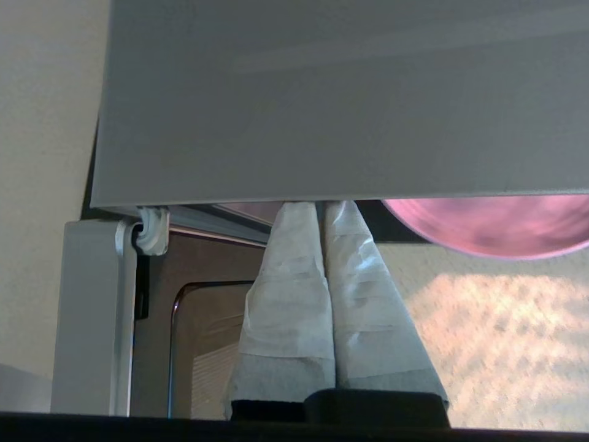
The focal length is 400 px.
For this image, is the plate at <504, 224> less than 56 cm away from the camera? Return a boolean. True
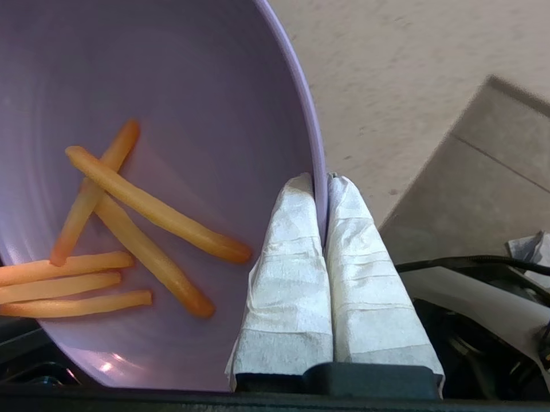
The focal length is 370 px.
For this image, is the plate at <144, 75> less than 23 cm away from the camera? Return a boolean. True
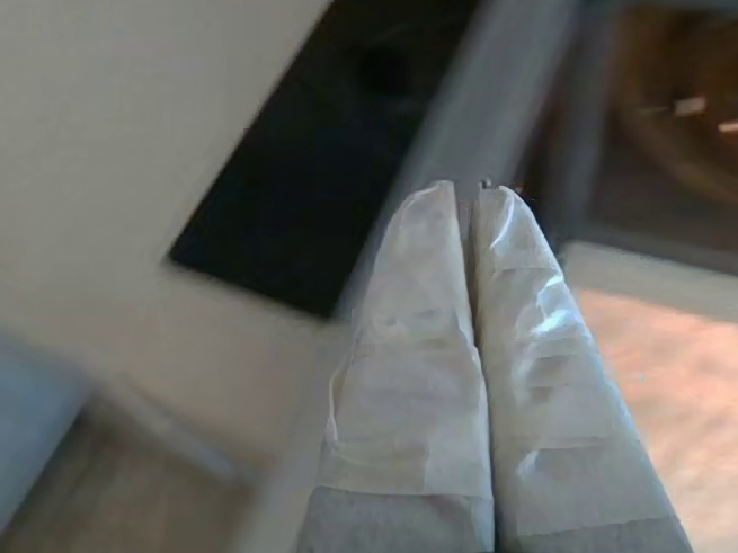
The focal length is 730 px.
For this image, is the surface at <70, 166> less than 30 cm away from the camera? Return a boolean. False
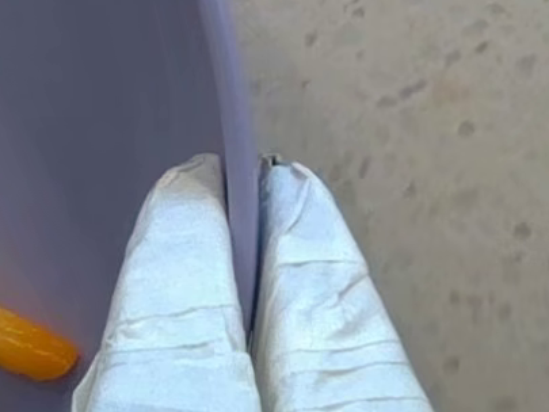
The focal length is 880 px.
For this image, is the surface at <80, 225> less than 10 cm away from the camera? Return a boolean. False
